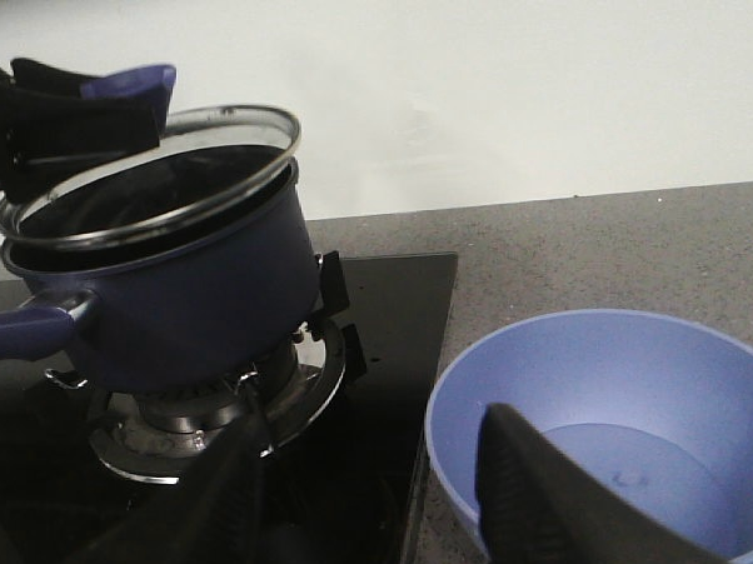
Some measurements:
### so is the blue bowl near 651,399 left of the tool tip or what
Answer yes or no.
No.

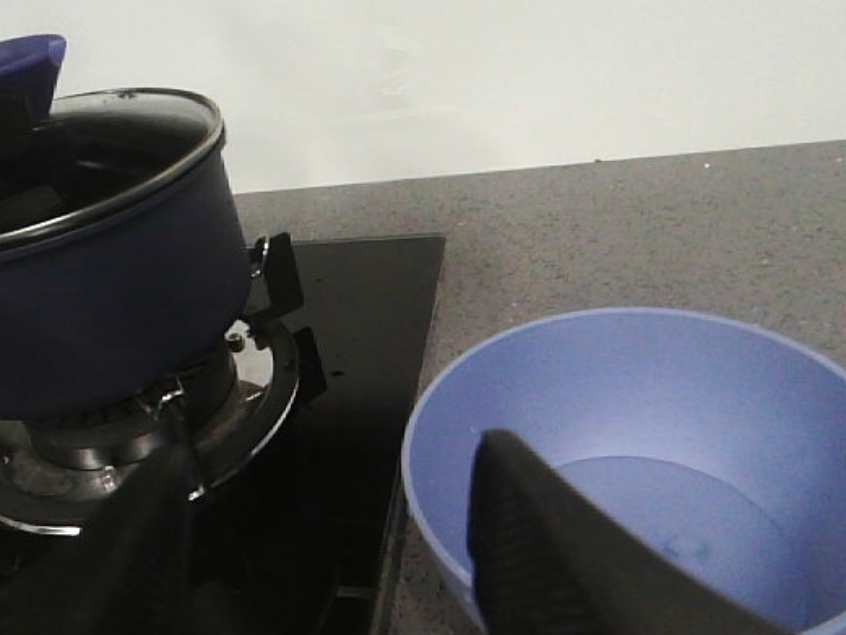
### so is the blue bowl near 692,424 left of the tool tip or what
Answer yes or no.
No.

